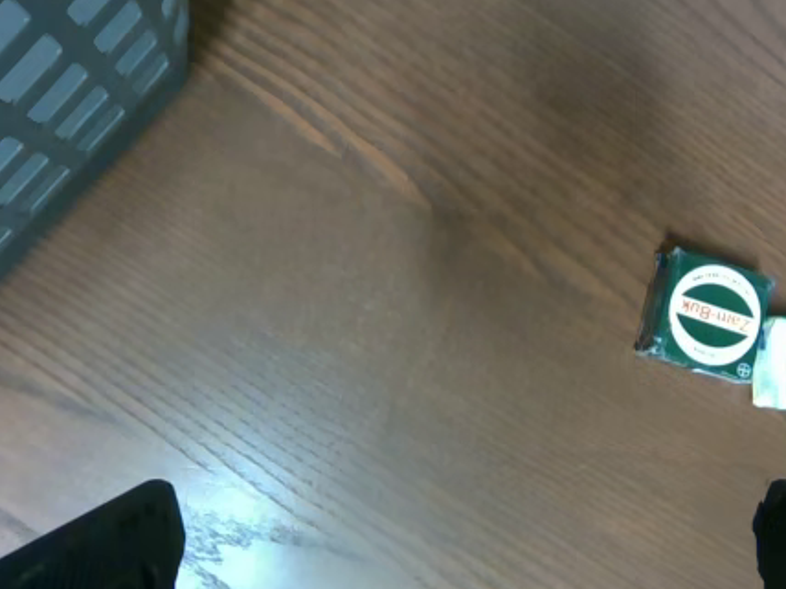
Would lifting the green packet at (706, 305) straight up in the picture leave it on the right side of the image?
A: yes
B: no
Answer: A: yes
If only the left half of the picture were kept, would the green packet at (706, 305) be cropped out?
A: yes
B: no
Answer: A: yes
